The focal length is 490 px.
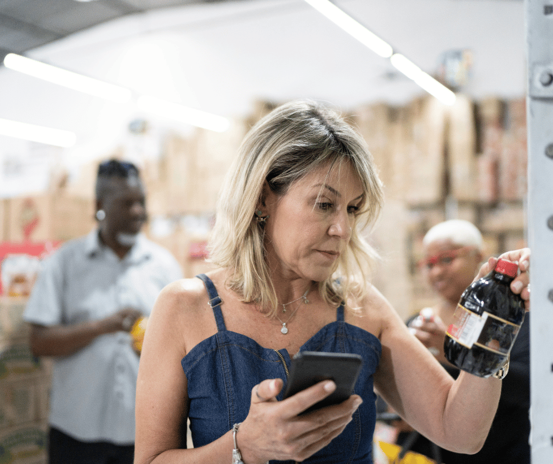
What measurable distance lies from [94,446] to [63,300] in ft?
2.77

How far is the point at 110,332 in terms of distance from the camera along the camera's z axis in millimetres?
2818

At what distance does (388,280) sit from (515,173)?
1.59 meters

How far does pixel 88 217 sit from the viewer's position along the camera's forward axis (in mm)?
4363

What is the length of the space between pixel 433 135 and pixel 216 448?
4.44 m

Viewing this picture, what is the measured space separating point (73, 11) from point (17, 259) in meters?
2.49

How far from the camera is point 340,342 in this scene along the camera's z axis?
4.54 ft

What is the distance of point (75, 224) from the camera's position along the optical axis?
4223mm

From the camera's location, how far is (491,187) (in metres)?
4.79

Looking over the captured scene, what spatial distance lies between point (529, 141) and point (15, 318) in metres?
3.44

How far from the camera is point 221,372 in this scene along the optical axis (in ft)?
4.15

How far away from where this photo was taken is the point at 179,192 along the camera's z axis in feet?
18.0

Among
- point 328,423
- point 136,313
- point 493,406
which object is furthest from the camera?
point 136,313

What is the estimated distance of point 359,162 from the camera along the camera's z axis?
1.37 m

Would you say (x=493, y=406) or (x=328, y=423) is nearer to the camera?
(x=328, y=423)

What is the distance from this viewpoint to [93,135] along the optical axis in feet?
18.5

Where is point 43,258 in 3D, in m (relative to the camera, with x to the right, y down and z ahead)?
(-1.85, 0.21, 3.89)

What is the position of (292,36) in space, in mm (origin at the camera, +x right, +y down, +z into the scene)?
(185, -2309, 5809)

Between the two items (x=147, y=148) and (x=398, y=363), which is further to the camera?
(x=147, y=148)

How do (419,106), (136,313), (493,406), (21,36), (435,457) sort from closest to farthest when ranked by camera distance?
(493,406) < (435,457) < (136,313) < (21,36) < (419,106)

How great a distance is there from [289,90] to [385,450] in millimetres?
4246

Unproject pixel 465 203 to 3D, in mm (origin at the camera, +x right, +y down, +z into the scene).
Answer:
(1886, -284, 4891)

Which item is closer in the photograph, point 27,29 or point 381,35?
point 27,29
